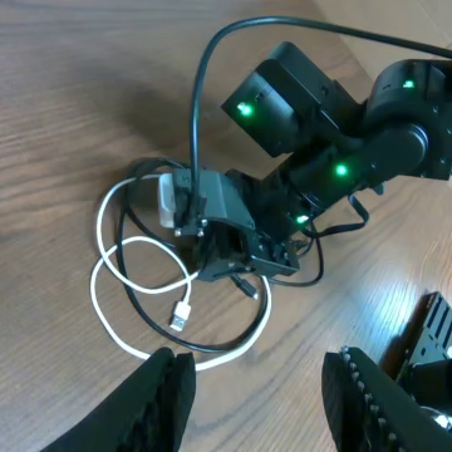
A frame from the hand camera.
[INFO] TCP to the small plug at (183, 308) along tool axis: 26.0 cm
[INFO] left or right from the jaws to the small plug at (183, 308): left
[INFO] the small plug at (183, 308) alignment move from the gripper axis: left by 7.6 cm, then down by 18.1 cm
